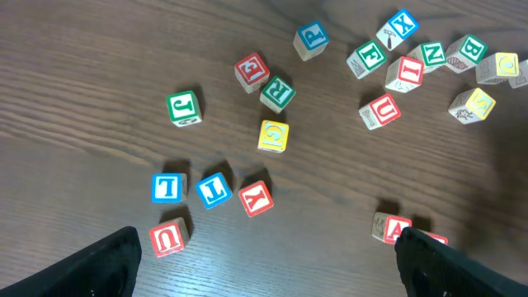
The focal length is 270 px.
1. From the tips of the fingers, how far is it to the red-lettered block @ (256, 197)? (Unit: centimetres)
19.2 centimetres.
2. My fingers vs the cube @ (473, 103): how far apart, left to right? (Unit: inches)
Right: 9.7 inches.
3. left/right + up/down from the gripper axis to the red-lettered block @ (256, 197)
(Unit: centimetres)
Left: 1.0 centimetres; down: 10.1 centimetres.
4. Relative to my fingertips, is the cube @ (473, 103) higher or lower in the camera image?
Higher.
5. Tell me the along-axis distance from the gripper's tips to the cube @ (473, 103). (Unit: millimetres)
237 millimetres.
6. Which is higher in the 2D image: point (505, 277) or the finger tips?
The finger tips.
